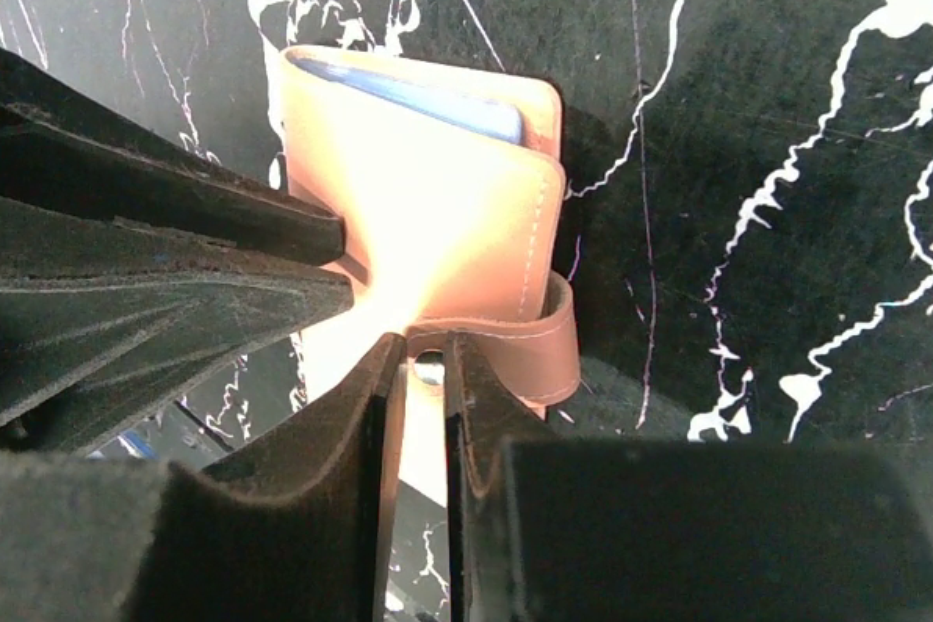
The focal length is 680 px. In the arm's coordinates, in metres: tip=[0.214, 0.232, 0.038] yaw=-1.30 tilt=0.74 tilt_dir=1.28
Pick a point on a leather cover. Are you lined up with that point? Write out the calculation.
Leather cover: pixel (443, 195)
Going straight down, the gripper lands at: (428, 340)
Offset right in the image: about 0.000 m
Offset up in the image: about 0.033 m
Image right, in the arm's axes = (cos(yaw), sin(yaw)) = (cos(-1.30), sin(-1.30)) = (0.267, -0.964)
Image up, in the arm's axes = (-sin(yaw), cos(yaw)) = (0.964, 0.267)
Move = offset right * image right + offset up * image up = 0.000 * (0.267, -0.964) + 0.033 * (0.964, 0.267) = (0.032, 0.009) m
Goal = tip + move = (0.214, 0.232) + (0.032, 0.009) = (0.246, 0.241) m
Distance to move = sqrt(0.032^2 + 0.009^2) = 0.033 m
Lined up (within 0.02 m)? 0.033 >= 0.02, so no
